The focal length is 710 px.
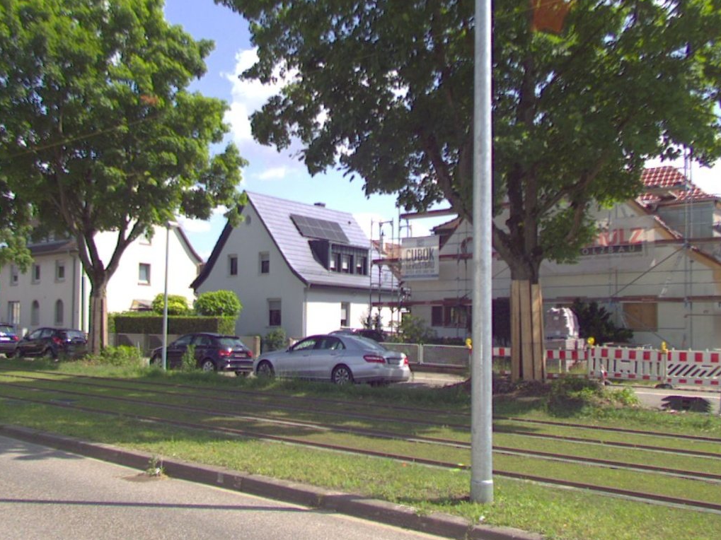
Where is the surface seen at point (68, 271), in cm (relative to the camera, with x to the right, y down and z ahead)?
(-2033, 6, 4768)

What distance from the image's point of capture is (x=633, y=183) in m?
18.1

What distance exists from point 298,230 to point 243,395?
26.4 m

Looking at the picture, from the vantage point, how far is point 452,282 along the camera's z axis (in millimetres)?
32319

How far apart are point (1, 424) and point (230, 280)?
3145cm

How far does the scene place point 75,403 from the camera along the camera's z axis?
1344cm

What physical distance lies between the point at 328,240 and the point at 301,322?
730cm

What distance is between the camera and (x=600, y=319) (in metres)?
26.7

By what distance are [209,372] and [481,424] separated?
1126 cm

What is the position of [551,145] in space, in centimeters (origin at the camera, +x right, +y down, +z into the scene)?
(382, -243, 1471)

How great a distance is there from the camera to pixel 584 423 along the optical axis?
12098 millimetres

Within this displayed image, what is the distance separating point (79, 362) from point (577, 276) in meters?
19.7

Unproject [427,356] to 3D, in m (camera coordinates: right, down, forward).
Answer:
(2.66, 3.39, 28.47)

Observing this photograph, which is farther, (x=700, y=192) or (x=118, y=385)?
(x=700, y=192)

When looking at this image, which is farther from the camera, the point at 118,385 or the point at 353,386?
the point at 118,385

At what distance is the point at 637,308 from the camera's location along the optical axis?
27789 millimetres

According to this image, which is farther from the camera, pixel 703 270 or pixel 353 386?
pixel 703 270

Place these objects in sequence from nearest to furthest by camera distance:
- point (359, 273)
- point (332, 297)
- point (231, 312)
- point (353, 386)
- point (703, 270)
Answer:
point (353, 386) → point (703, 270) → point (231, 312) → point (332, 297) → point (359, 273)

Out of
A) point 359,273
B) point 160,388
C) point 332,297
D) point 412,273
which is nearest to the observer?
point 160,388

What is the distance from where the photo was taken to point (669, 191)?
2696 cm

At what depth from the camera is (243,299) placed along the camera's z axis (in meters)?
40.4

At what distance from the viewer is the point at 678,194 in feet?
94.0

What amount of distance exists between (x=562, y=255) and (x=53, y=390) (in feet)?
39.8
